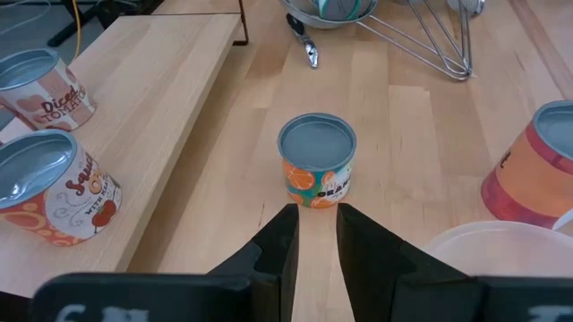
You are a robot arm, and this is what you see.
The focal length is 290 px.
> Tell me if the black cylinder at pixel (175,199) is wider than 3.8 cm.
Not visible.
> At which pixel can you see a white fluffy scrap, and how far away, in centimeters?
Can't see any white fluffy scrap.
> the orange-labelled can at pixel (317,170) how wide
5.9 cm.
